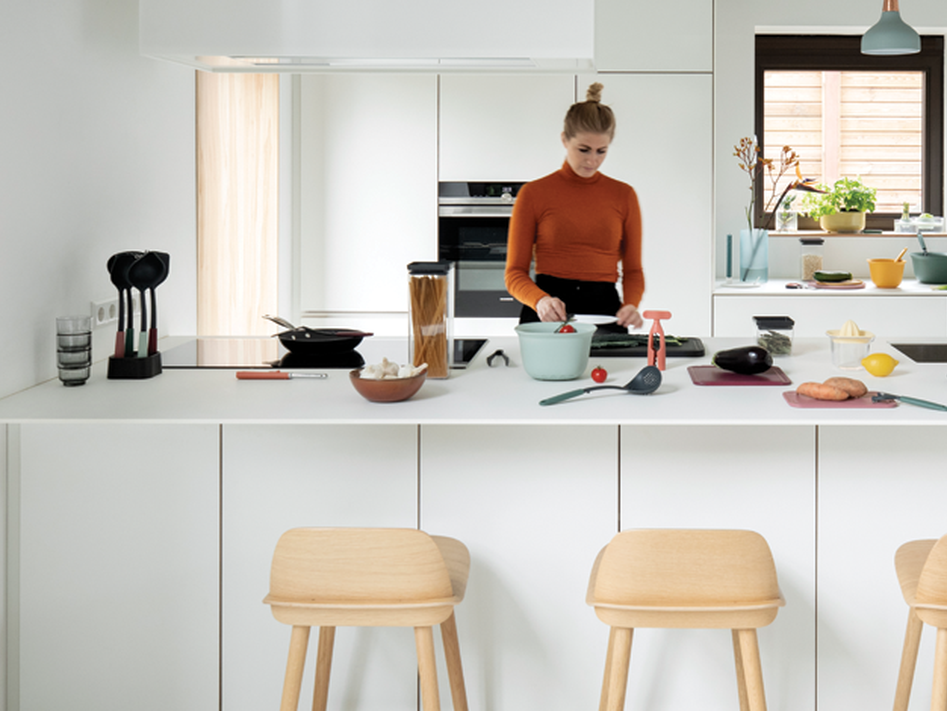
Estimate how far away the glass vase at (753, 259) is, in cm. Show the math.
Opposite edges: (755, 228), (754, 283)
Real size ≈ 24.6 cm
Size in the image = √((755 - 754)² + (283 - 228)²) = 55 px
Focal length ≈ 1070 px
Depth = focal length × real size / size in the image = 1070 × 24.6 / 55 = 478.6 cm
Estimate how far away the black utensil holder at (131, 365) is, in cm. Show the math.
Opposite edges: (107, 370), (162, 364)
Real size ≈ 12.9 cm
Size in the image = √((162 - 107)² + (370 - 364)²) = 55 px
Depth = focal length × real size / size in the image = 1070 × 12.9 / 55 = 251.0 cm
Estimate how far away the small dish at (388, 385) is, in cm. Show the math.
Opposite edges: (349, 377), (425, 378)
Real size ≈ 15.3 cm
Size in the image = √((425 - 349)² + (378 - 377)²) = 76 px
Depth = focal length × real size / size in the image = 1070 × 15.3 / 76 = 215.4 cm
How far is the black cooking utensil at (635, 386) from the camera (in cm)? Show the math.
Opposite edges: (542, 405), (659, 369)
Real size ≈ 25.7 cm
Size in the image = √((659 - 542)² + (405 - 369)²) = 122 px
Depth = focal length × real size / size in the image = 1070 × 25.7 / 122 = 225.4 cm
